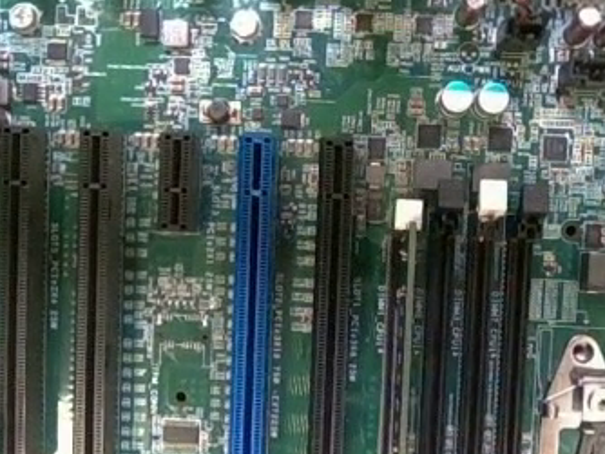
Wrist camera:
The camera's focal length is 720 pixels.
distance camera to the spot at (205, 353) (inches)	7.5
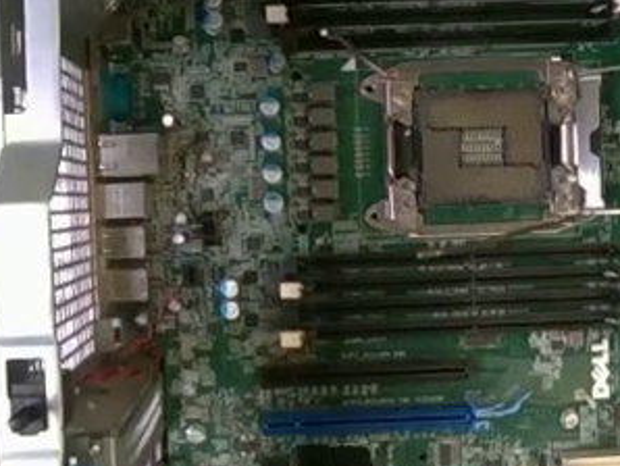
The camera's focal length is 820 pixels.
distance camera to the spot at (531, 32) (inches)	14.1
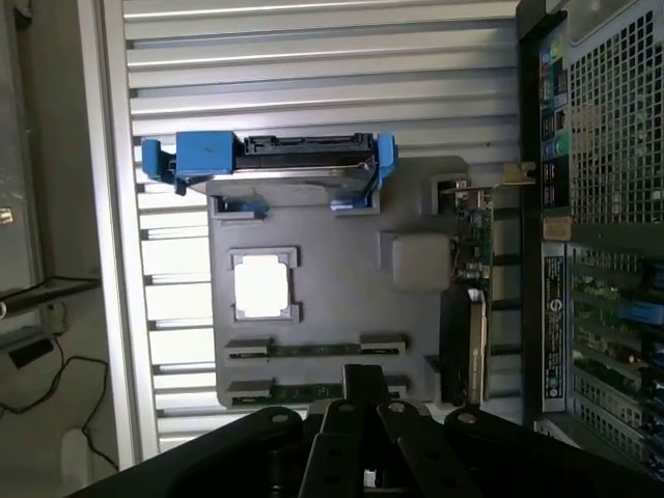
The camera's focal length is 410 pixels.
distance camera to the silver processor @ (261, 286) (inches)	13.0
